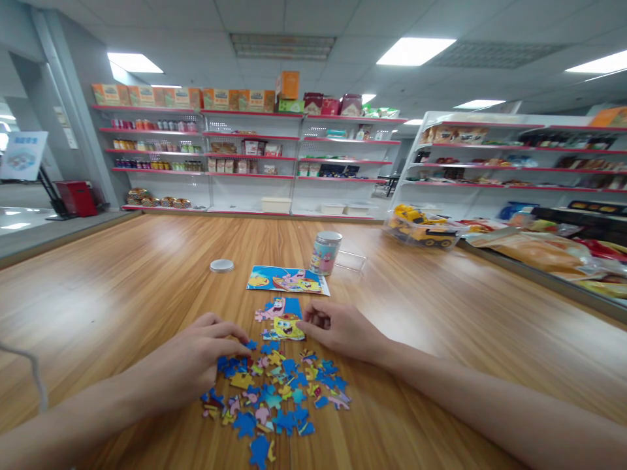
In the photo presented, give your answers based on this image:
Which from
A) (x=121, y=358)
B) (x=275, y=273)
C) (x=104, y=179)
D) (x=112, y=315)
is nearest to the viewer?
(x=121, y=358)

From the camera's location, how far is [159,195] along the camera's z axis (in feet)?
8.445

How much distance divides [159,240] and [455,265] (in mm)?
836

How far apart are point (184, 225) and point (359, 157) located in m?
2.628

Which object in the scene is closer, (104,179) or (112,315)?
(112,315)

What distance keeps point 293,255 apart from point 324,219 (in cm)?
41.8

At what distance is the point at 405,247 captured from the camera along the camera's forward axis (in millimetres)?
746

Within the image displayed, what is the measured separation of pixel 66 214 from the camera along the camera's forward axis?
2055mm

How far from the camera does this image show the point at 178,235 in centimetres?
57.8

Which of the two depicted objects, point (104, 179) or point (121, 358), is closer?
point (121, 358)

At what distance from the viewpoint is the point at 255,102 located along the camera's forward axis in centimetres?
205.6

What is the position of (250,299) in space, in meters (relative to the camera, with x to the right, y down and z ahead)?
(-0.115, 0.157, 0.360)

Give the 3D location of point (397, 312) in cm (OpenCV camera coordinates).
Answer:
(13.9, 17.8, 39.8)

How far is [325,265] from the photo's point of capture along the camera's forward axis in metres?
0.465

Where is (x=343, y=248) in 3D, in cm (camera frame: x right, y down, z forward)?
(8.8, 5.4, 67.5)

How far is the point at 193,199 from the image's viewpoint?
2720 millimetres

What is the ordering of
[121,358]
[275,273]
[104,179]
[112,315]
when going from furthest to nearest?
[104,179]
[275,273]
[112,315]
[121,358]

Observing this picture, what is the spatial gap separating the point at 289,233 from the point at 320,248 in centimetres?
30.0

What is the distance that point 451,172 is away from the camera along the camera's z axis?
10.778 feet

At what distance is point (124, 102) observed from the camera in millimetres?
1803

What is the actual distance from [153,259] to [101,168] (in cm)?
306.5

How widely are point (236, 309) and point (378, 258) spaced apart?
17.02 inches
